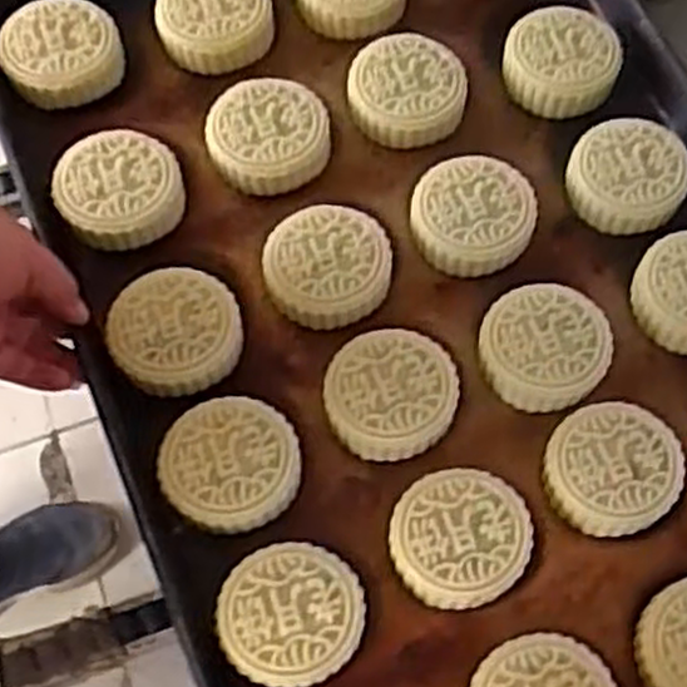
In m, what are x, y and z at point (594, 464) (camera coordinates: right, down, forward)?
(0.133, 0.064, 0.491)

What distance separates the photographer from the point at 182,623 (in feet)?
1.529

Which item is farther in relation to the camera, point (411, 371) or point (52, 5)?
point (52, 5)

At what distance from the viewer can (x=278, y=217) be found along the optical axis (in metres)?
0.583

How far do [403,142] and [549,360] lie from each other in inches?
6.93

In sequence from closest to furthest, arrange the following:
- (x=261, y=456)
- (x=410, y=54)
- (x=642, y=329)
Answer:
(x=261, y=456) < (x=642, y=329) < (x=410, y=54)

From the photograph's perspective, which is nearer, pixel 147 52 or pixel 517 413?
pixel 517 413

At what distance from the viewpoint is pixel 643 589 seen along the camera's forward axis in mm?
489

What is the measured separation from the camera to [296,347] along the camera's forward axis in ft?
1.838

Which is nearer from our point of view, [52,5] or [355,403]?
[355,403]

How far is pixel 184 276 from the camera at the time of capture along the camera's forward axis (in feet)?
1.792

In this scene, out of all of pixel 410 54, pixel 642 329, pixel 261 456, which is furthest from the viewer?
pixel 410 54

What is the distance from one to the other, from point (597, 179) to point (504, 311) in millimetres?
108

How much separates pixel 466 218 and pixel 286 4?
0.214 meters

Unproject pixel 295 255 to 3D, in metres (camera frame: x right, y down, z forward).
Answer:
(-0.026, -0.048, 0.551)

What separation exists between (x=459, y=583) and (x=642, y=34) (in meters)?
0.383

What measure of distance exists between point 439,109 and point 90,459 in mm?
804

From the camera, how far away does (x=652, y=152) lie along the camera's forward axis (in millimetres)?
573

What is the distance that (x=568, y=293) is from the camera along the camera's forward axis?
53.4cm

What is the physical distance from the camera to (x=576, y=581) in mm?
492

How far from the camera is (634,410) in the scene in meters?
0.505

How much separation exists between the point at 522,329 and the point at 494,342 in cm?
1.7

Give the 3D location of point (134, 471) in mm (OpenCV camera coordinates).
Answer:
(-109, 69, 510)
